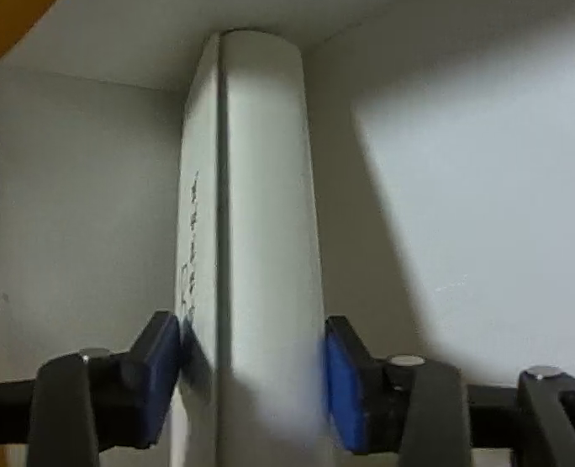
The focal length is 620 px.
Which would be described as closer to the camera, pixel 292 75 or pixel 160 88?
pixel 292 75

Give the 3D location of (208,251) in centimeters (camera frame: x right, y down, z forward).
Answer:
(-1.8, 0.4, 14.8)

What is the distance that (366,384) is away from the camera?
103mm

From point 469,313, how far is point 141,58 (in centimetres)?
14.1

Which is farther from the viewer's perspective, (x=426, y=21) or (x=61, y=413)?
(x=426, y=21)

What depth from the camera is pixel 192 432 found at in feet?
0.43

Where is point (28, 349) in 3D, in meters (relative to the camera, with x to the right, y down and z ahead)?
(-0.086, 0.040, 0.197)

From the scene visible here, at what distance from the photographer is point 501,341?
0.608ft

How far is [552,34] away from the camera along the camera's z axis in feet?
0.55

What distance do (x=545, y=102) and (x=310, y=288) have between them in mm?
91

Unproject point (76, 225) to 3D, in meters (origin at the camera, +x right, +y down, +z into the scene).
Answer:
(-0.075, -0.002, 0.219)

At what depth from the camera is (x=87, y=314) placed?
0.707 ft

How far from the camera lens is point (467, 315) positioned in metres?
0.19

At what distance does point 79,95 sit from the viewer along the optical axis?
224mm

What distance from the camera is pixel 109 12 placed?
0.584 ft

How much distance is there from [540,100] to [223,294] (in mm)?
108

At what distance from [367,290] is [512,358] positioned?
58 millimetres

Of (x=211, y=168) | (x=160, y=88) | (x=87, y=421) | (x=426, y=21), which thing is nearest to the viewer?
(x=87, y=421)

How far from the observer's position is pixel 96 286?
22.0 centimetres

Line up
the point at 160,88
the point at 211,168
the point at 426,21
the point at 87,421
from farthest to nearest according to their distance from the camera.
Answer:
the point at 160,88 > the point at 426,21 > the point at 211,168 > the point at 87,421

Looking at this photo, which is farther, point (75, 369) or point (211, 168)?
point (211, 168)

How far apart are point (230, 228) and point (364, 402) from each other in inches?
2.42

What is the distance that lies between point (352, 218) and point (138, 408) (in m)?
0.14
